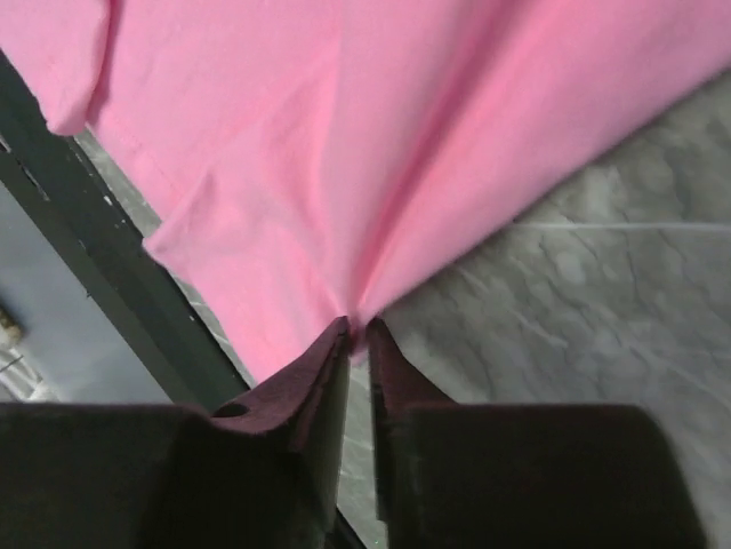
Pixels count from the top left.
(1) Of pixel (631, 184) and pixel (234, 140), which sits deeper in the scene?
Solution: Pixel (234, 140)
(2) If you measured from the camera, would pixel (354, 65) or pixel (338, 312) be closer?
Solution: Pixel (354, 65)
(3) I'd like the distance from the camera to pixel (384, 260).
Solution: Approx. 0.135 meters
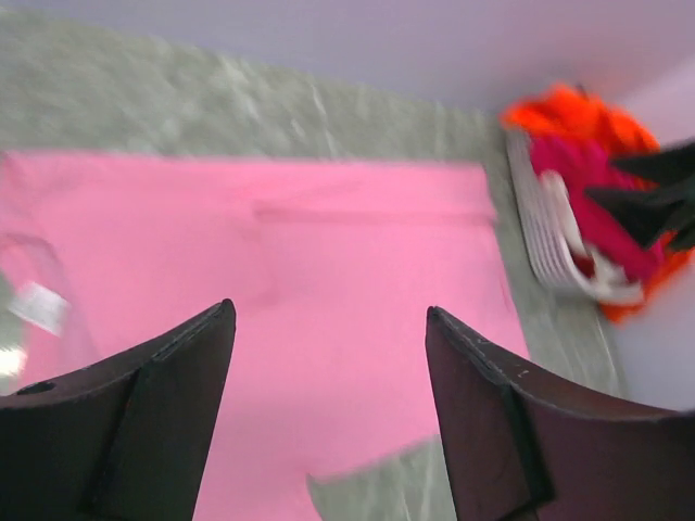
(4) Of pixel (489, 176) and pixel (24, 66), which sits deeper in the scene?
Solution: Pixel (489, 176)
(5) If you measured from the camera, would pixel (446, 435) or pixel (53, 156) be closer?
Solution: Pixel (446, 435)
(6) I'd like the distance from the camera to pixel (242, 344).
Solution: Approx. 0.450 meters
